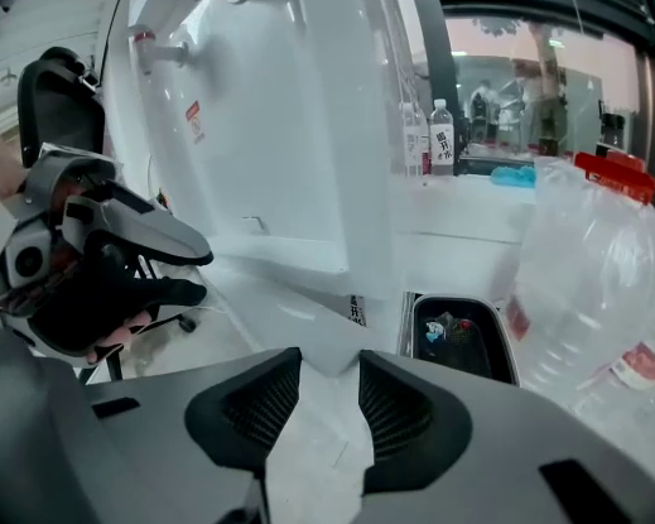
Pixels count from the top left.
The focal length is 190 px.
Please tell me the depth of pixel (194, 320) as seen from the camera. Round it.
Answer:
27 inches
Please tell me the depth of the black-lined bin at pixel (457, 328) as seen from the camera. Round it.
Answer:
14 inches
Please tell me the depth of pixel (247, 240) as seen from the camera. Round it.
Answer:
8 inches
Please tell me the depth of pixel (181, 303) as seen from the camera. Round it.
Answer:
5 inches
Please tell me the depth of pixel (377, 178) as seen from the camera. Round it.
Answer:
3 inches
